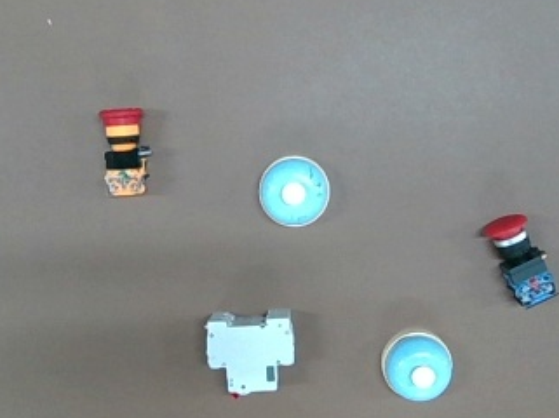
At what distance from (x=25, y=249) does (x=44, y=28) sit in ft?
0.676

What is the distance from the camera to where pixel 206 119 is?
0.617 m

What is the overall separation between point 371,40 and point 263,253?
21.7cm

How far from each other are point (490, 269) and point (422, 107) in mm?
162

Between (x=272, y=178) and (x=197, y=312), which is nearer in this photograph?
(x=272, y=178)

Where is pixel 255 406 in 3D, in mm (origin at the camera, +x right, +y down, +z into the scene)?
(-23, 188, 643)

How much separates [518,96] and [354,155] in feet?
0.510

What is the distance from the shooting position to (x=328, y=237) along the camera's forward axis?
2.048 ft

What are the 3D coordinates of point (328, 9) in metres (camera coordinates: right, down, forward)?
(0.044, -0.178, 0.602)

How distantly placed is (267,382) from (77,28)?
0.363 meters

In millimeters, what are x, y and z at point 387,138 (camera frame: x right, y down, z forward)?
(98, -64, 612)

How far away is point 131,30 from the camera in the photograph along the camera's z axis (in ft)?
2.004

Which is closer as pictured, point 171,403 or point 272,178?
point 272,178

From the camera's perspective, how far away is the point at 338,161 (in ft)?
2.022

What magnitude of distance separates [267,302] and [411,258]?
140 millimetres

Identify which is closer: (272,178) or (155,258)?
(272,178)

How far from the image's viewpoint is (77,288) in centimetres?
63.7

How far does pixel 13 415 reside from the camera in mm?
652

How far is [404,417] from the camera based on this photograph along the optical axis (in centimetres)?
63.8

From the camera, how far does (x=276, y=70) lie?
0.610 meters

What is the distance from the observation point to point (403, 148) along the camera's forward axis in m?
0.613
